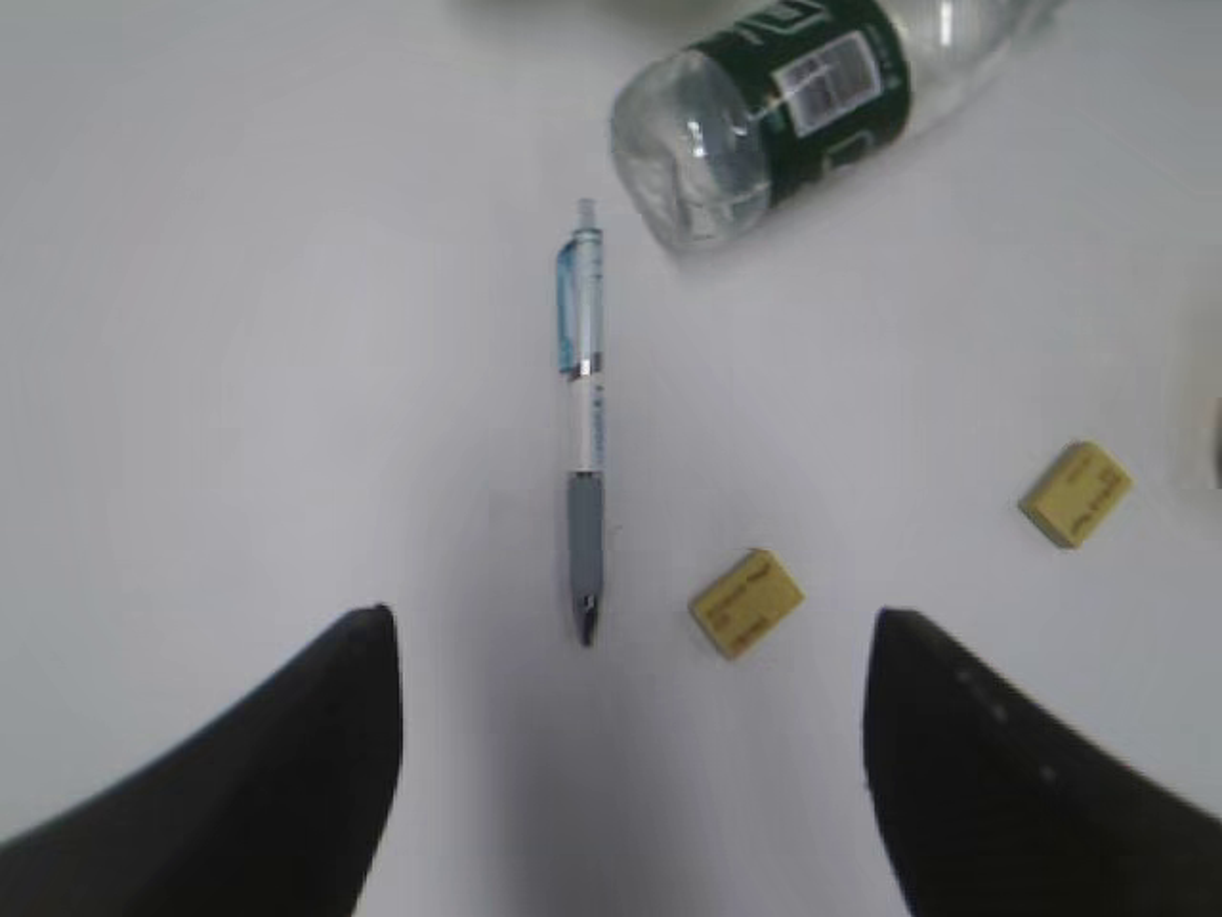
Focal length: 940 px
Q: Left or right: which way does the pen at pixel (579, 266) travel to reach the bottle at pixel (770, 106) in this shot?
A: right
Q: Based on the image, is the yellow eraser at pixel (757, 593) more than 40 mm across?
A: no
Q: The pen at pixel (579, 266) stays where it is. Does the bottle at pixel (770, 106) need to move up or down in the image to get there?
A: down
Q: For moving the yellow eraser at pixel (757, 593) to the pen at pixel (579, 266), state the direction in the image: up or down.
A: up
